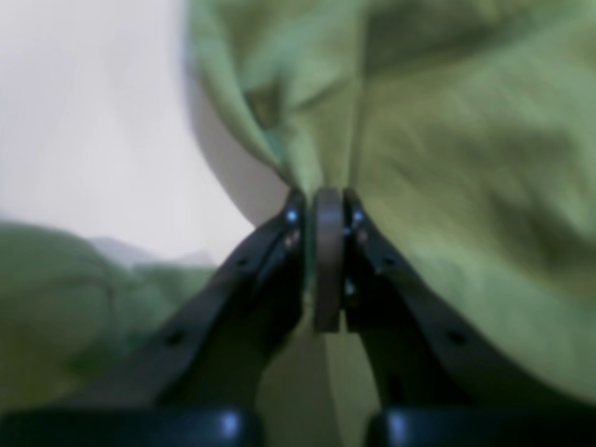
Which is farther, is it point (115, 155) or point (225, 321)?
point (115, 155)

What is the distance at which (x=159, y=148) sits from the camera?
14.5 centimetres

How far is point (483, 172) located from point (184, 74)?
0.136 metres

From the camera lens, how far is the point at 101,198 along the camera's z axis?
0.461 feet

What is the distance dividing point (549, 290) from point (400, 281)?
108mm

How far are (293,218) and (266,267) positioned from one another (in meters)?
0.021

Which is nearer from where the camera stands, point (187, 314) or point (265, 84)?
point (187, 314)

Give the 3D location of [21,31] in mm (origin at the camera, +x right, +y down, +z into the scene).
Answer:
(-115, -80, 148)

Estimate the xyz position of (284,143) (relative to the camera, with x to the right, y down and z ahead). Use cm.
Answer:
(-0.5, -3.1, 13.0)

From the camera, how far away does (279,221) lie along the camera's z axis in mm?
101

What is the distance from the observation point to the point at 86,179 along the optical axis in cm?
14.1

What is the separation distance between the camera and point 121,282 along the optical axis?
12.7cm

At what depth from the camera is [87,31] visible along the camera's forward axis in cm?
14.9

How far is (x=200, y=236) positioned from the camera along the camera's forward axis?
0.461 feet

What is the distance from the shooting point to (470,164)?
0.140 metres

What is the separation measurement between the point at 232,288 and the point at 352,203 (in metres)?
0.048

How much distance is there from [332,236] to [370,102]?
7.7cm

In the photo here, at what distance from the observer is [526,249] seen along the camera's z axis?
0.140m

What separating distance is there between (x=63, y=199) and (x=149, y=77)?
6.1 centimetres

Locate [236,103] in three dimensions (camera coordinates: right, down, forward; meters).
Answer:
(-0.023, -0.045, 0.129)
